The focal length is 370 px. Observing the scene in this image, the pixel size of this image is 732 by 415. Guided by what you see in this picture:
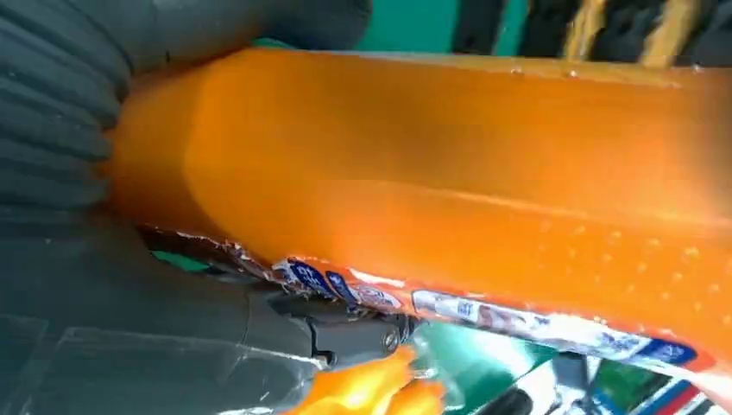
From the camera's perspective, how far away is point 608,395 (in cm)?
203.3

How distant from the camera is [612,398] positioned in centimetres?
202.4

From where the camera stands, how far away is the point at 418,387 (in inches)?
17.50

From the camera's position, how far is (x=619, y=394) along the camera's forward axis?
202.6cm

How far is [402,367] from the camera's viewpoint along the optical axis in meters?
0.360

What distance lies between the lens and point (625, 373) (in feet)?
6.835

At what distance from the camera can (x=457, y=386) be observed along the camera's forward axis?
1.872ft

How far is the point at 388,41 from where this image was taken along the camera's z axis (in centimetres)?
21.8

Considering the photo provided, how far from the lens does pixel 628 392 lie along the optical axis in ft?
6.650
